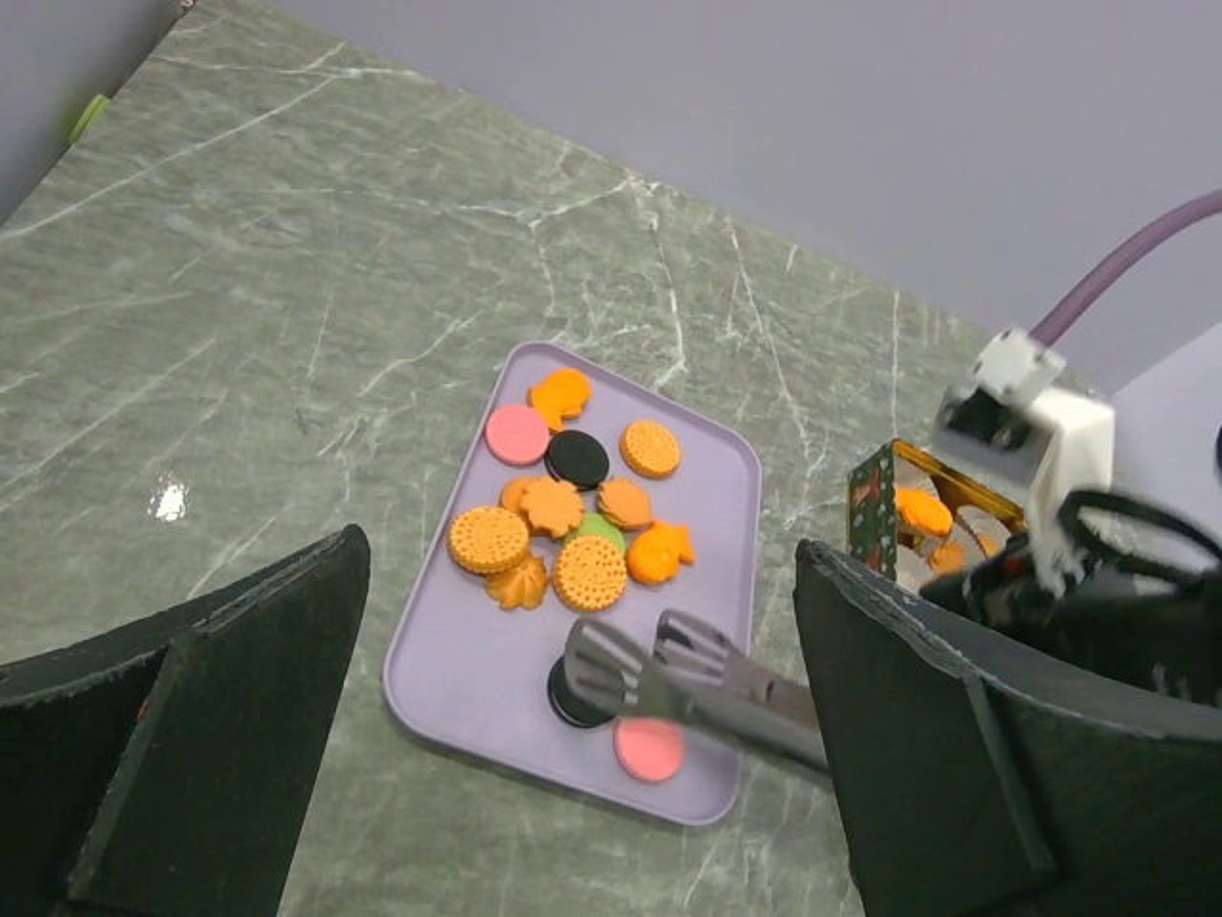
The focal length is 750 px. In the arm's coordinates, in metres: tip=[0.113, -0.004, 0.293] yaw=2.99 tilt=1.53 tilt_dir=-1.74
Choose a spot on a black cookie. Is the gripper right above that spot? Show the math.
Black cookie: pixel (575, 457)
Where the gripper would land: (337, 822)
Gap right in the picture ≈ 0.104 m
Gap up in the picture ≈ 0.242 m
Picture right, in the arm's axes = (cos(yaw), sin(yaw)) = (cos(2.99), sin(2.99)) = (-0.989, 0.151)
Picture up, in the arm's axes = (-sin(yaw), cos(yaw)) = (-0.151, -0.989)
Move = gap right × picture right + gap up × picture up = 0.104 × (-0.989, 0.151) + 0.242 × (-0.151, -0.989) = (-0.139, -0.224) m
New position = tip + move = (0.113, -0.004) + (-0.139, -0.224) = (-0.026, -0.228) m
Length of the move = √((-0.139)² + (-0.224)²) = 0.264 m
Lined up (within 0.02 m)? 0.264 ≥ 0.02, so no
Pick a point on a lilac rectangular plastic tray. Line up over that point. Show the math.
Lilac rectangular plastic tray: pixel (468, 663)
Where the gripper would land: (337, 822)
Gap right in the picture ≈ 0.052 m
Gap up in the picture ≈ 0.088 m
Picture right, in the arm's axes = (cos(yaw), sin(yaw)) = (cos(2.99), sin(2.99)) = (-0.989, 0.151)
Picture up, in the arm's axes = (-sin(yaw), cos(yaw)) = (-0.151, -0.989)
Move = gap right × picture right + gap up × picture up = 0.052 × (-0.989, 0.151) + 0.088 × (-0.151, -0.989) = (-0.065, -0.079) m
New position = tip + move = (0.113, -0.004) + (-0.065, -0.079) = (0.048, -0.083) m
Length of the move = √((-0.065)² + (-0.079)²) = 0.102 m
Lined up before moving (within 0.02 m)? 0.102 ≥ 0.02, so no
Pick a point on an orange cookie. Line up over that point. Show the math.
Orange cookie: pixel (592, 574)
Where the gripper would land: (337, 822)
Gap right in the picture ≈ 0.118 m
Gap up in the picture ≈ 0.154 m
Picture right, in the arm's axes = (cos(yaw), sin(yaw)) = (cos(2.99), sin(2.99)) = (-0.989, 0.151)
Picture up, in the arm's axes = (-sin(yaw), cos(yaw)) = (-0.151, -0.989)
Move = gap right × picture right + gap up × picture up = 0.118 × (-0.989, 0.151) + 0.154 × (-0.151, -0.989) = (-0.140, -0.134) m
New position = tip + move = (0.113, -0.004) + (-0.140, -0.134) = (-0.027, -0.138) m
Length of the move = √((-0.140)² + (-0.134)²) = 0.194 m
Lined up before moving (within 0.02 m)? 0.194 ≥ 0.02, so no
